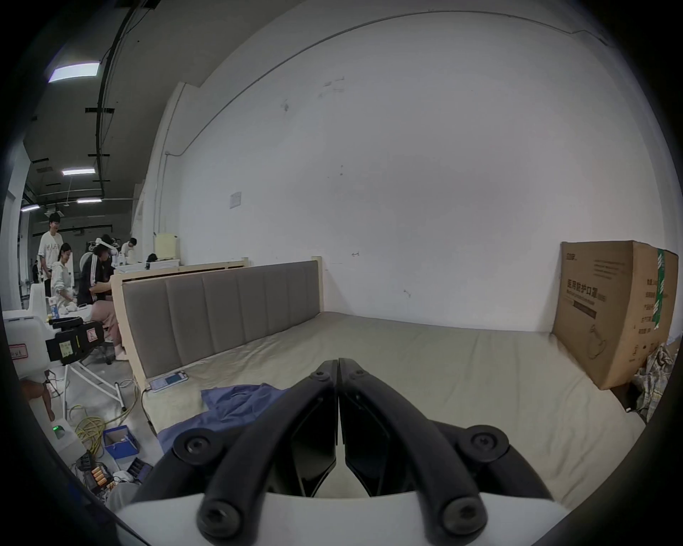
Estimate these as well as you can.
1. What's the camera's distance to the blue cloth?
0.426 m from the camera.
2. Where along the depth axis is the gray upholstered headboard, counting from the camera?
The depth is 0.559 m.
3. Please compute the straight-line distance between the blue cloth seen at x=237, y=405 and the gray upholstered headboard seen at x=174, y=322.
Just about 0.396 m.
